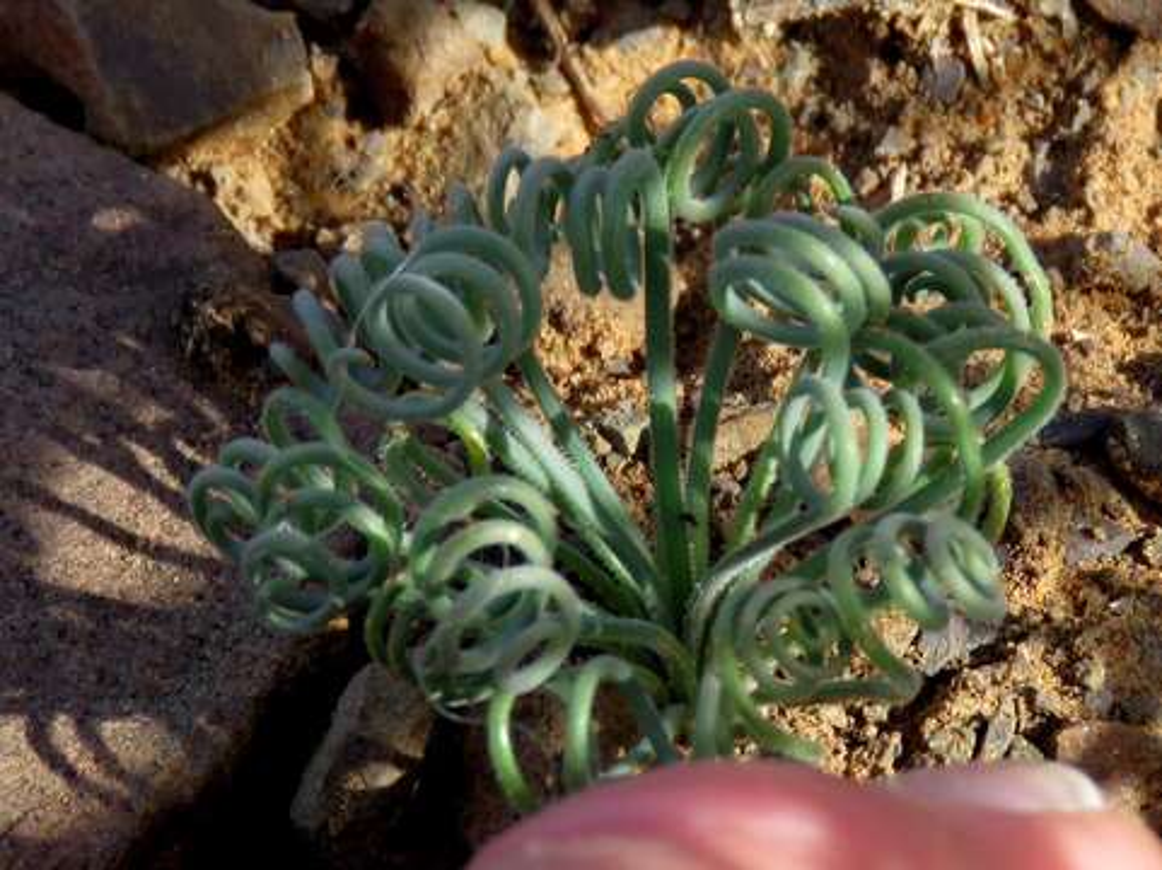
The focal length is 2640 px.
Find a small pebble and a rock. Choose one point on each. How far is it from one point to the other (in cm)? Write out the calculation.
Small pebble: pixel (953, 644), depth ~ 20.2 cm
Rock: pixel (365, 764), depth ~ 19.4 cm
Gap across the image ~ 4.5 cm
Depth gap = 20.2 - 19.4 = 0.8 cm
Straight-line distance = sqrt(gap across the image**2 + depth gap**2) = sqrt(4.5**2 + 0.8**2) = 4.6 cm
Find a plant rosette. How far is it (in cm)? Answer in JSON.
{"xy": [537, 491], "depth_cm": 17.5}
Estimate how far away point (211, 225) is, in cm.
24.4
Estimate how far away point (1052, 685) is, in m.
0.20
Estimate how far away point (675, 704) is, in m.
0.18
